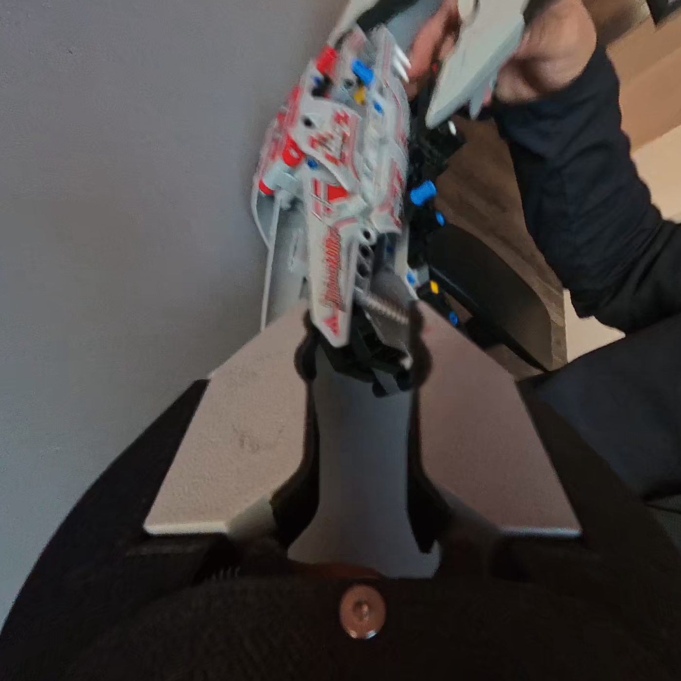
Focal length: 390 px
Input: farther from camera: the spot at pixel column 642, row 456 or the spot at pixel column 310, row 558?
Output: spot at pixel column 642, row 456
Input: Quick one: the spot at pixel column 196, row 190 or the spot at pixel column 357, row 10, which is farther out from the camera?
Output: spot at pixel column 357, row 10
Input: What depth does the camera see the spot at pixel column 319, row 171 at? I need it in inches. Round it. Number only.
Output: 6
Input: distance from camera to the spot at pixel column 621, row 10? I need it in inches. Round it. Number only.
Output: 169
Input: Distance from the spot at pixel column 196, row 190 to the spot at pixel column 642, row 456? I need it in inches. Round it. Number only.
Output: 12
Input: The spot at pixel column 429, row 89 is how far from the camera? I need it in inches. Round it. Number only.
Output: 8
